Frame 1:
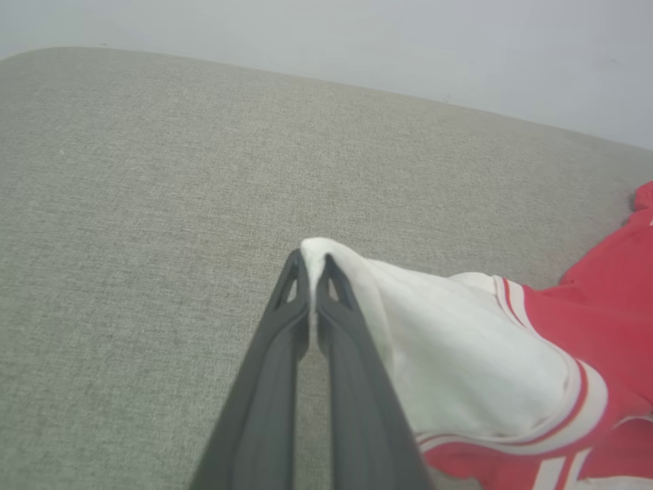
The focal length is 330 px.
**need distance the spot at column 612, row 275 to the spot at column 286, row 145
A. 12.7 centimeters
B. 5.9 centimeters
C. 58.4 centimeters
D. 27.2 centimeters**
D.

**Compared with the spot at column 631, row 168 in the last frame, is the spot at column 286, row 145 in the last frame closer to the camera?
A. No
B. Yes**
B.

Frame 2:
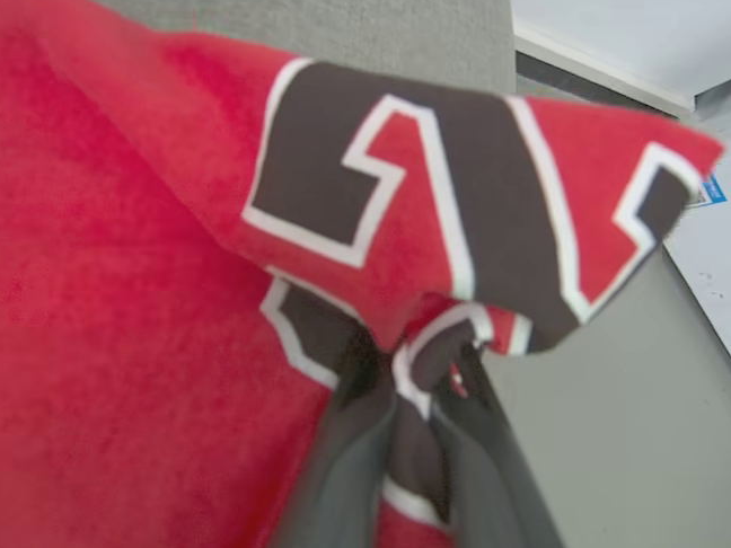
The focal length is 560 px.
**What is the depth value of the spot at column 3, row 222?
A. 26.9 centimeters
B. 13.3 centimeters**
B.

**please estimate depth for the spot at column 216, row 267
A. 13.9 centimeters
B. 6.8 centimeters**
A.

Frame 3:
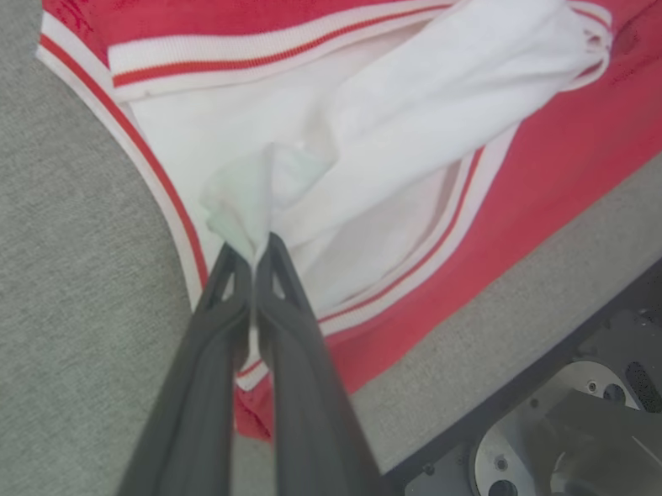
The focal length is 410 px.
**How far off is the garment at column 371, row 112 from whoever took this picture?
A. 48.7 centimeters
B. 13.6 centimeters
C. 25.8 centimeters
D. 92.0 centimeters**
B.

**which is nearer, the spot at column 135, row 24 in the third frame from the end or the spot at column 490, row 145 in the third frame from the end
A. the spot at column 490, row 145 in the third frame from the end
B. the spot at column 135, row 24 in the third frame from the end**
A.

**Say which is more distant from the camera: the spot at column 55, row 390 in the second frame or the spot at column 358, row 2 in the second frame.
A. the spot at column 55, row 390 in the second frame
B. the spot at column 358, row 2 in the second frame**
B.

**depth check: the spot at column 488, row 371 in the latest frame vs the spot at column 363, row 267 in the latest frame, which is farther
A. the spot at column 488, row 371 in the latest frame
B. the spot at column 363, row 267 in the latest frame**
A.

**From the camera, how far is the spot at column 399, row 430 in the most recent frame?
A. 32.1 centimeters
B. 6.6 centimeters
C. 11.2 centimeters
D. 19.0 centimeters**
D.

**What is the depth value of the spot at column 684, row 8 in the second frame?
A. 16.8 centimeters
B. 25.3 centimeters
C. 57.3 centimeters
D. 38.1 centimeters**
C.

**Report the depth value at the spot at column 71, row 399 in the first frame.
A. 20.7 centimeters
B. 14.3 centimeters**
B.

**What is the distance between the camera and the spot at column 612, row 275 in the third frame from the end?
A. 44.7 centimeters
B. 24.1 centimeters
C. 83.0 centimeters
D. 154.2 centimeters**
B.

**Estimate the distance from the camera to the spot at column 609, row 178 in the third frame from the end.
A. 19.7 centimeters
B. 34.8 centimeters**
B.

